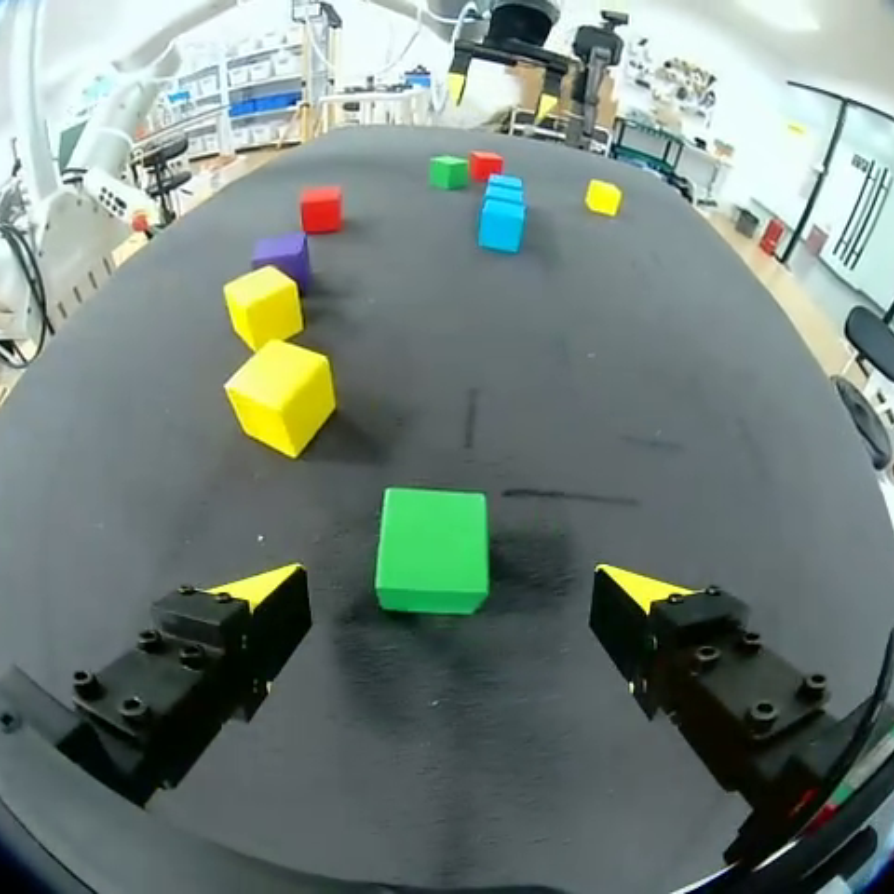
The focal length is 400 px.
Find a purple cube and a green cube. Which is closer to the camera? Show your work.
Purple cube: at (285, 252), depth ≈ 19.0 cm
Green cube: at (434, 541), depth ≈ 10.5 cm
Comparison: 10.5 < 19.0
Closer: green cube
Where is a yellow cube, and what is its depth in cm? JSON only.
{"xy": [280, 392], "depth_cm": 12.8}
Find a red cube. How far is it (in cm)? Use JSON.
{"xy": [317, 203], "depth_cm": 24.7}
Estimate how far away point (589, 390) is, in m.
0.192
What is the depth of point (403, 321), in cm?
20.8
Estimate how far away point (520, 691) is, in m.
0.107
